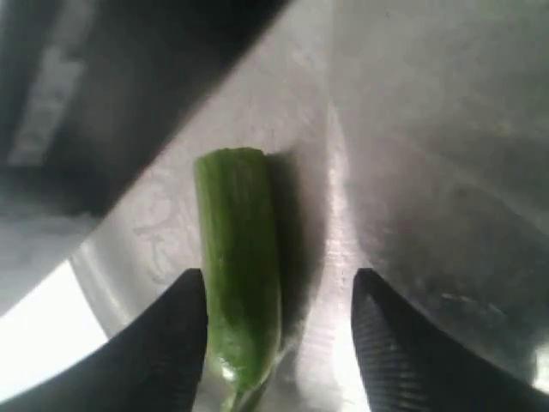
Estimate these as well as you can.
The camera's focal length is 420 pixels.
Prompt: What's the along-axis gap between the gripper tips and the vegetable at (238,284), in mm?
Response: ~9 mm

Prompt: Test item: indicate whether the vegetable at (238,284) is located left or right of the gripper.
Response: left

